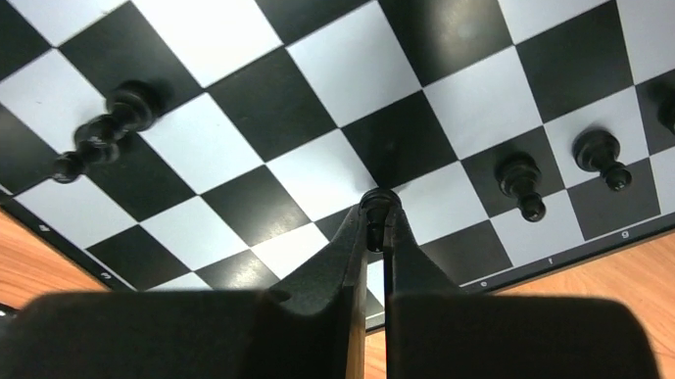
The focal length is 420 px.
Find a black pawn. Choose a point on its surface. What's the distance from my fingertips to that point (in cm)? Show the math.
Where the fingertips would meet: pixel (379, 218), depth ≈ 14.9 cm
Black pawn: pixel (595, 145), depth ≈ 14.4 cm
Ahead = object depth - fingertip depth = 14.4 - 14.9 = -0.5 cm
Right of the fingertips ≈ 7.4 cm
Down from the fingertips ≈ -2.6 cm
Distance = sqrt(ahead^2 + right^2 + down^2) = sqrt((-0.5)^2 + 7.4^2 + (-2.6)^2) = 7.9 cm
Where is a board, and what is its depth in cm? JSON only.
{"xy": [364, 60], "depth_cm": 13.2}
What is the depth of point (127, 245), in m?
0.175
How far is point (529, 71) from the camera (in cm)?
13.5
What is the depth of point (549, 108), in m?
0.142
